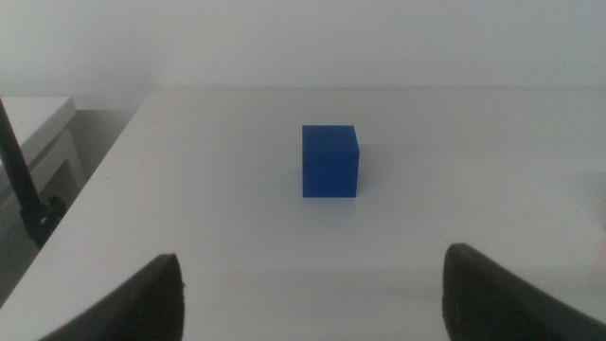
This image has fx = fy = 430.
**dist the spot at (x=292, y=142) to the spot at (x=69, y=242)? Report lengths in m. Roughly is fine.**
The distance is about 0.24 m.

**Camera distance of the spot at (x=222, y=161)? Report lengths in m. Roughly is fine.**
I'd estimate 0.46 m.

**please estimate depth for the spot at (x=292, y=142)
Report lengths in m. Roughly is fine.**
Roughly 0.49 m.

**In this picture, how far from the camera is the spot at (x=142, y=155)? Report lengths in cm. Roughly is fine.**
Estimated at 46 cm.

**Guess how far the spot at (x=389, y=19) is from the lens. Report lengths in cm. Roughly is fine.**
58 cm or so.

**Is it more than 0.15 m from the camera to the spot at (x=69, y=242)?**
yep

